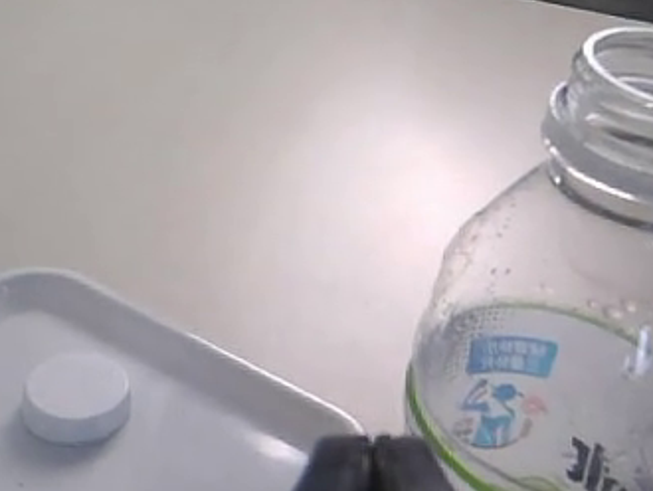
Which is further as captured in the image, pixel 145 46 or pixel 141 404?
pixel 145 46

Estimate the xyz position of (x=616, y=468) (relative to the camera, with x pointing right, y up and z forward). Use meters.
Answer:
(0.056, -0.043, 0.185)

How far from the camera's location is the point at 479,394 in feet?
0.637

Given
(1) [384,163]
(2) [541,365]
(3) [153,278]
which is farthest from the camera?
(1) [384,163]

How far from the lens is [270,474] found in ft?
1.216

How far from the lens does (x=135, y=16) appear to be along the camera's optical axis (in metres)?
0.703

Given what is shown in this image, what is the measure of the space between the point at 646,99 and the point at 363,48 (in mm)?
549

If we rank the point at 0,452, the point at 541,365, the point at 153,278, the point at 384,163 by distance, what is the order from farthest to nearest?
1. the point at 384,163
2. the point at 153,278
3. the point at 0,452
4. the point at 541,365

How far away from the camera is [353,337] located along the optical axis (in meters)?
0.441

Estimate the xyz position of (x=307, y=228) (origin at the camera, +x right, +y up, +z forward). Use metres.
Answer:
(-0.010, 0.009, 0.510)

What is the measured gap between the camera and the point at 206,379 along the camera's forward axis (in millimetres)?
404

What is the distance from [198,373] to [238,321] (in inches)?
1.67

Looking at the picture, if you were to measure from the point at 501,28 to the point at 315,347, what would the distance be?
0.427m

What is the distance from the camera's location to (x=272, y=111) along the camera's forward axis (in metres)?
0.613

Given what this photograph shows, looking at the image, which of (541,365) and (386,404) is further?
(386,404)

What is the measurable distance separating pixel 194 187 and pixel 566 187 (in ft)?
1.198

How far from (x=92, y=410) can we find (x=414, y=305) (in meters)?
0.162

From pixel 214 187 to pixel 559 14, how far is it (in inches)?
16.22

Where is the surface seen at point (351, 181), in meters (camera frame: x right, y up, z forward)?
(0.014, 0.037, 0.554)

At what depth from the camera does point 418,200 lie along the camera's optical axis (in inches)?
21.45

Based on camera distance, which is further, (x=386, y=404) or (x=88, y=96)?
(x=88, y=96)

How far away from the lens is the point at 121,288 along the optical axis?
17.82 inches

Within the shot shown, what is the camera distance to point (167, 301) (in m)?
0.448
